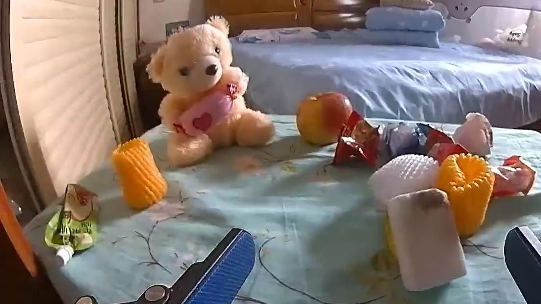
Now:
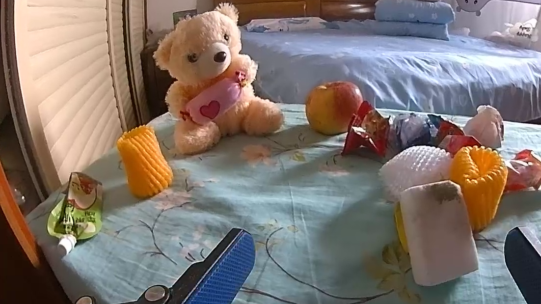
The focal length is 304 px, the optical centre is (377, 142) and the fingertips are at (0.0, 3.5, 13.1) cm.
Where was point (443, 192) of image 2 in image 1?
[430, 200]
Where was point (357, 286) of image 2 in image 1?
[348, 292]
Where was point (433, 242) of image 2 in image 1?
[421, 249]
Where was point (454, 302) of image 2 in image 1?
out of view
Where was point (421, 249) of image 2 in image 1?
[409, 257]
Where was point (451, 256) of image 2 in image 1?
[438, 262]
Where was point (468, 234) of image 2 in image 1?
[455, 241]
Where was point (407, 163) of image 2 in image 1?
[395, 172]
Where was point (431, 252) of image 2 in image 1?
[418, 259]
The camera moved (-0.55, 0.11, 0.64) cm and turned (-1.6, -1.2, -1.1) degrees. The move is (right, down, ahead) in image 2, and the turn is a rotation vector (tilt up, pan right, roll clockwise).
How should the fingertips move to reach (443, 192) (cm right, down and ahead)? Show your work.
Same point in image 1: (430, 200)
Lens distortion: small
Corrected for the turn = (430, 200) rotated by (1.6, 1.2, 1.1) degrees = (435, 193)
Shift in x = 435 − 443 = -8 px, too small to triangulate
Depth ≈ 23.4 cm
Right of the camera ≈ 5.2 cm
Down from the camera ≈ 4.0 cm
Offset = (right, down, depth) − fingertips = (5.2, 4.0, 23.4) − (0.0, 3.5, 13.1) = (5.2, 0.5, 10.3) cm
Is that point where the fingertips would close? no
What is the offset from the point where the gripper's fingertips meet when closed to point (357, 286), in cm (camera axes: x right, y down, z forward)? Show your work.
Same point in image 1: (348, 292)
Lens distortion: too large to triangulate
Depth ≈ 22.4 cm
Right of the camera ≈ -1.6 cm
Down from the camera ≈ 11.5 cm
Offset = (right, down, depth) − fingertips = (-1.6, 11.5, 22.4) − (0.0, 3.5, 13.1) = (-1.6, 8.0, 9.3) cm
Is that point where the fingertips would close? no
